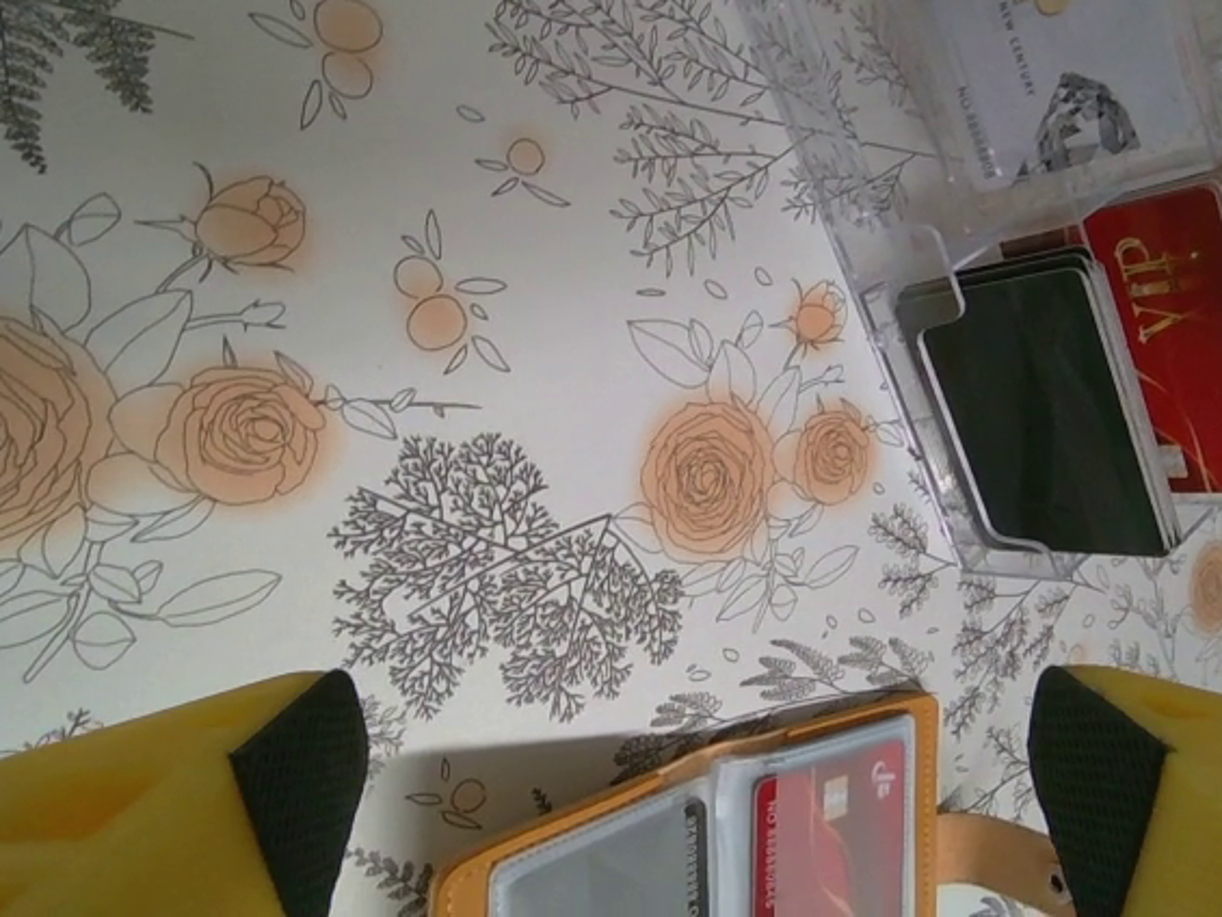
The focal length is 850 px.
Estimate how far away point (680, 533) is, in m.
0.210
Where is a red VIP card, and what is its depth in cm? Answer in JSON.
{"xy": [831, 846], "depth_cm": 22.3}
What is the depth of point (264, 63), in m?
0.159
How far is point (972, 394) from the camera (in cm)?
24.1
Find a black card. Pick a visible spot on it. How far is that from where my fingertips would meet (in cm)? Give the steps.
Where the fingertips would meet: at (698, 707), depth ≈ 9.4 cm
Black card: at (1024, 370), depth ≈ 22.8 cm
Forward = object depth − fingertip depth = 22.8 − 9.4 = 13.4 cm
Right of the fingertips ≈ 9.1 cm
Down from the fingertips ≈ -4.2 cm
Total distance = √(forward² + right² + down²) = √(13.4² + 9.1² + (-4.2)²) = 16.7 cm
